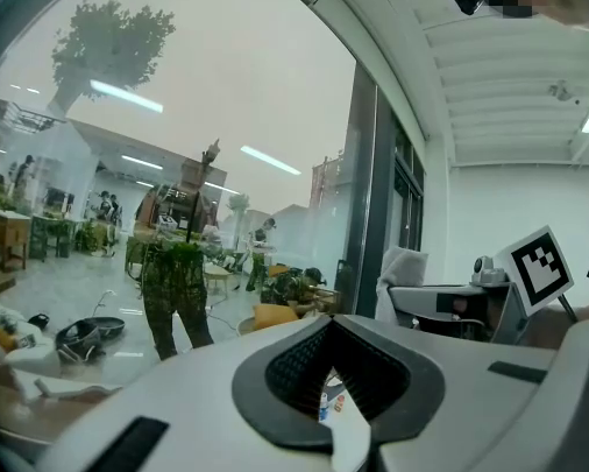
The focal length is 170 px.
depth at the surface at <418, 272>: 16.1 cm
camera depth of the surface at <210, 322>: 57.5 cm
the surface at <478, 175> observed depth: 159.1 cm
the surface at <435, 92> z-depth: 95.6 cm
